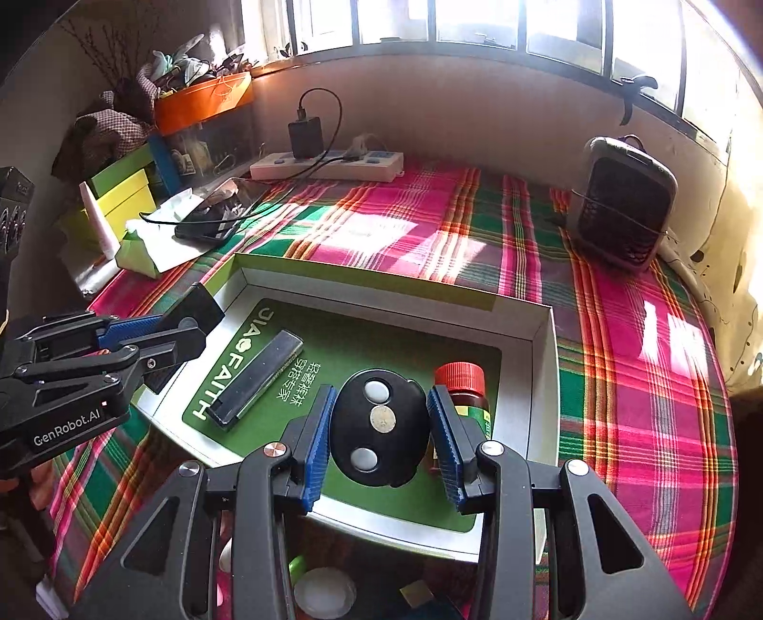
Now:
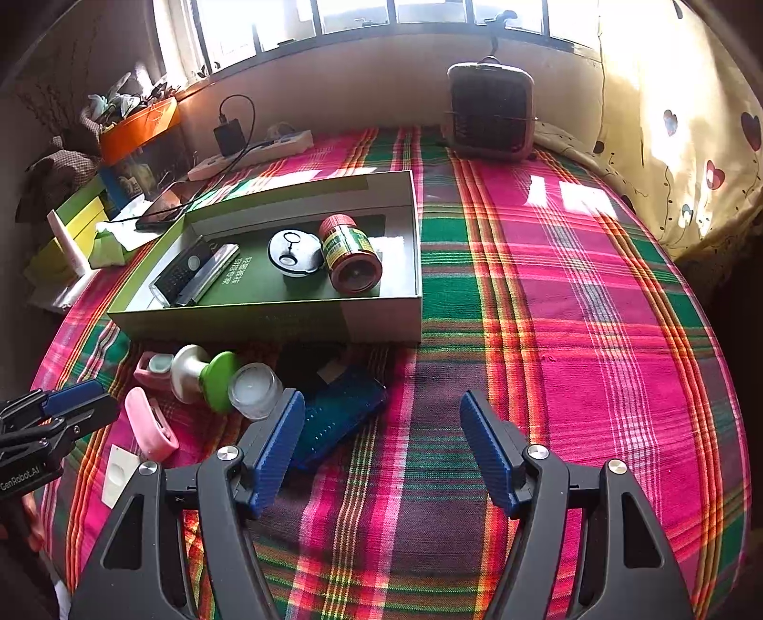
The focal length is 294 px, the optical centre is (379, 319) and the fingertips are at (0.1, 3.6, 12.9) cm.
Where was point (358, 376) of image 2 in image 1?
[442, 605]
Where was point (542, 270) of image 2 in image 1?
[638, 470]
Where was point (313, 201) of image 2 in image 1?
[415, 301]
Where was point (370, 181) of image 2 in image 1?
[497, 303]
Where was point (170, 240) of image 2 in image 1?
[212, 287]
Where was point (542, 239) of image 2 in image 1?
[647, 420]
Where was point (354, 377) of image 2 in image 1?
[438, 606]
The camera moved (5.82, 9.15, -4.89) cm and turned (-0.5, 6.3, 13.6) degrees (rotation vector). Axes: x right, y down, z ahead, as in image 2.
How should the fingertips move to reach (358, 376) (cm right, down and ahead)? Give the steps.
Same point in image 1: (442, 605)
Lens distortion: too large to triangulate
Estimated depth ≈ 13.5 cm
Right of the camera = (x − centre x) × depth ÷ focal length = (358 − 379) × 13.5 ÷ 294 = -1.0 cm
Down from the camera = (y − centre y) × depth ÷ focal length = (376 − 319) × 13.5 ÷ 294 = 2.6 cm
Offset = (right, down, depth) − fingertips = (-1.0, 2.6, 13.5) − (0.1, 3.6, 12.9) = (-1.1, -1.0, 0.6) cm
Between the fingers? maybe
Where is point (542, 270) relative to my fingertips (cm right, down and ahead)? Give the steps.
Same point in image 1: (638, 470)
Lens distortion: too large to triangulate
Estimated depth ≈ 18.4 cm
Right of the camera ≈ 11.6 cm
Down from the camera ≈ -3.5 cm
Offset = (right, down, depth) − fingertips = (11.6, -3.5, 18.4) − (0.1, 3.6, 12.9) = (11.5, -7.1, 5.5) cm
Between the fingers? no
